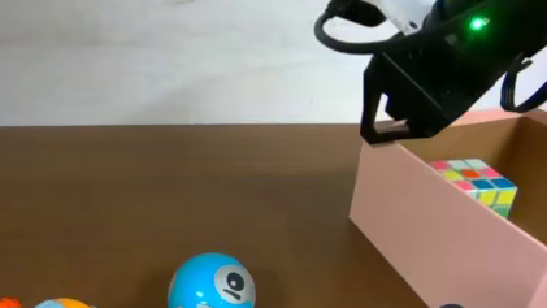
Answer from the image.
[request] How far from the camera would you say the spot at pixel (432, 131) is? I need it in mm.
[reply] The depth is 292 millimeters.
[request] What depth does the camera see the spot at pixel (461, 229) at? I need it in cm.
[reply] About 29.2 centimeters.
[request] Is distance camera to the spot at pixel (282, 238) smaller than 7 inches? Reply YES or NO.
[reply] NO
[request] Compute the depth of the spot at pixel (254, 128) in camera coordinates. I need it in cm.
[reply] 61.5 centimeters or so.
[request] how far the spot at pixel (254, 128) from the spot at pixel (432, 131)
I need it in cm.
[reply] That's roughly 35.1 centimeters.
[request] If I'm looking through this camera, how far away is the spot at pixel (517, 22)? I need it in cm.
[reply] The depth is 23.8 centimeters.
